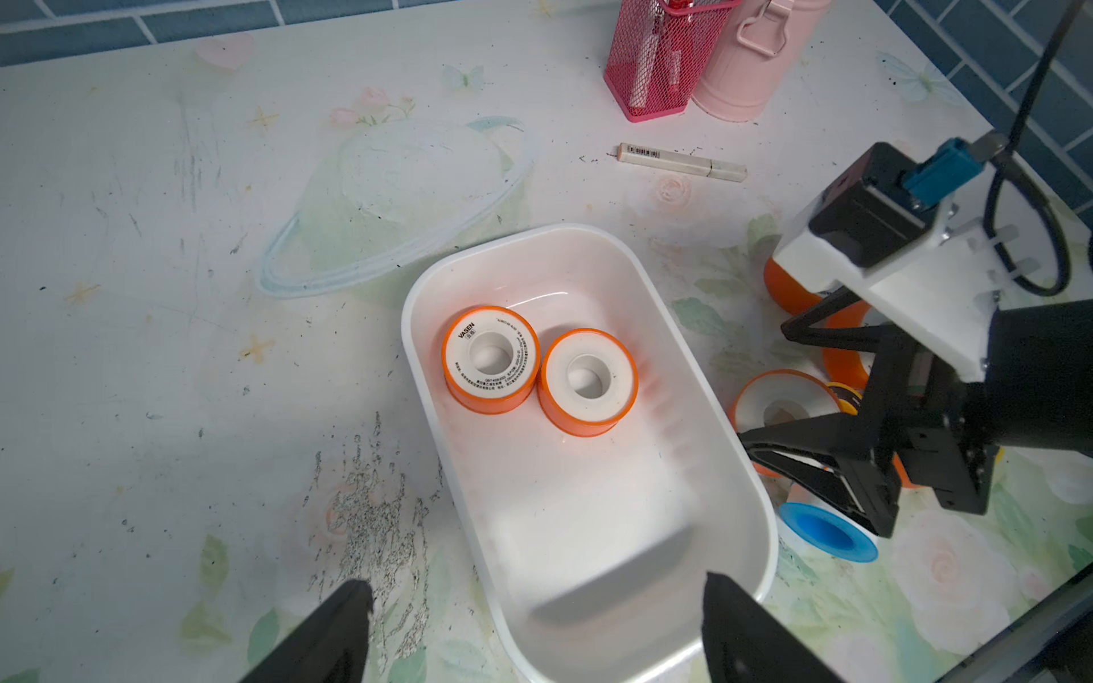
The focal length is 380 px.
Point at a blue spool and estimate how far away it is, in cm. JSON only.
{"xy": [817, 525], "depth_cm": 25.7}
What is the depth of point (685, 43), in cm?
34.2
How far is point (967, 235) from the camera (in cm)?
15.1
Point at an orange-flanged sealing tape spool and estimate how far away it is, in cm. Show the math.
Pixel: (590, 368)
Edges: (549, 419), (623, 345)
Size in the image = √((623 − 549)² + (419 − 345)²) = 105 px
True size ≈ 7.3 cm
Distance from the camera = focal length × true size / size in the image = 380 × 7.3 / 105 = 26.4 cm
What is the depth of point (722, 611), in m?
0.082
